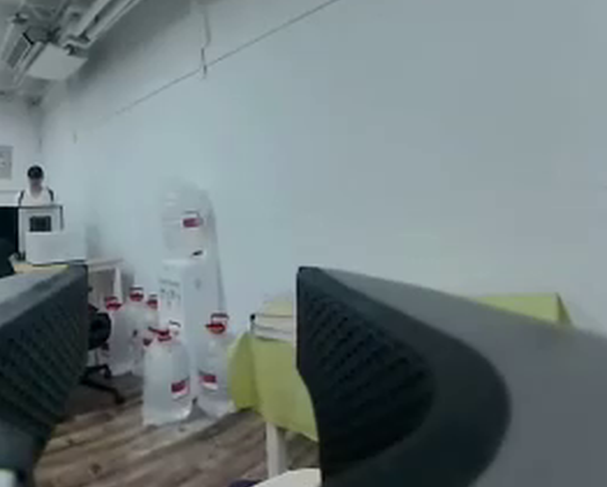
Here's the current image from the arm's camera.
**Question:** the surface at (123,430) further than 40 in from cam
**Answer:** Yes

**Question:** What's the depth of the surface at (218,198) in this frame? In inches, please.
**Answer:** 97.5 in

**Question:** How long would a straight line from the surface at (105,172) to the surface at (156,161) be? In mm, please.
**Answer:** 1171 mm

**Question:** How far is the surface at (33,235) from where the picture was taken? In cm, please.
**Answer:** 269.0 cm

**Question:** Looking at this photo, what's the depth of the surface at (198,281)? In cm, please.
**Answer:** 243.7 cm

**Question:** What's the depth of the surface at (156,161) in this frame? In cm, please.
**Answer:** 291.5 cm

